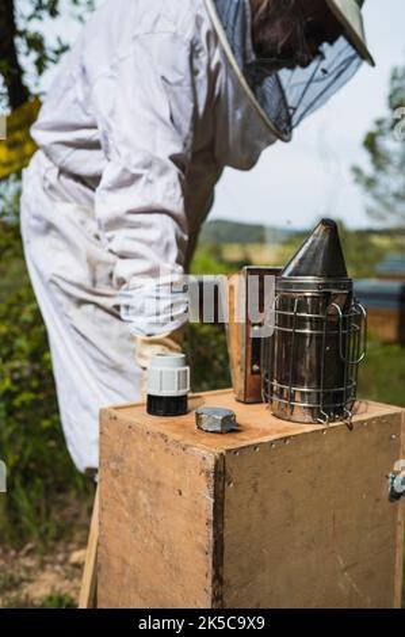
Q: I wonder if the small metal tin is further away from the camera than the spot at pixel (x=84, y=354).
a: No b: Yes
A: a
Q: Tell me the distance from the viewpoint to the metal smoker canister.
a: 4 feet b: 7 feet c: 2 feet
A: a
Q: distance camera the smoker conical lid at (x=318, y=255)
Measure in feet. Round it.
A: 4 feet.
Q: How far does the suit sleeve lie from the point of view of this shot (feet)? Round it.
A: 5 feet.
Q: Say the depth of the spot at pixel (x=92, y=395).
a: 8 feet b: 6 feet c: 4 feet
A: b
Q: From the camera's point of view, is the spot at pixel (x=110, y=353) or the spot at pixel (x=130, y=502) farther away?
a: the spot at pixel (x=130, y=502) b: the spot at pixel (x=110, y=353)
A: b
